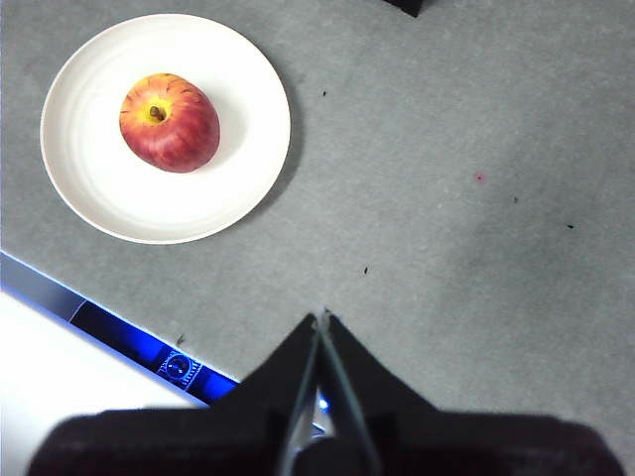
Straight-line distance, the plate at <237, 169> to the spot at pixel <99, 75>: 14.1 cm.
Seen from the camera, the apple at <171, 122> lies at a depth of 32.3 cm.
The distance between the lens and the plate at <237, 169> is 38.5 cm.
In the real scene, the spot at pixel <77, 45> and the apple at <171, 122> are separated by 16.0 cm, point to point.
The Euclidean distance from the spot at pixel <437, 277> to the spot at pixel <212, 184> measures 20.7 cm.
The camera depth at the spot at pixel <201, 233> is 36.2 cm.
The camera's distance to the spot at pixel <63, 369> comes out to 35.0 cm.
By my estimate, the spot at pixel <99, 75> is 38.4 cm from the camera.
